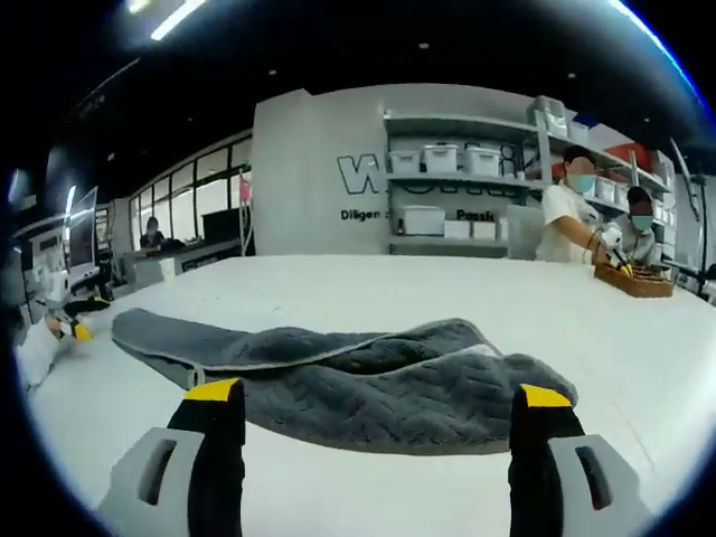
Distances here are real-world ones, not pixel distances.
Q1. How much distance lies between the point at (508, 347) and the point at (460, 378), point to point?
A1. Around 0.14 m.

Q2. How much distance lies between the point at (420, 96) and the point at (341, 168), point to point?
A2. Around 1.31 m.

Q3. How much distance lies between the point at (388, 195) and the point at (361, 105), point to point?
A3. Around 1.21 m.

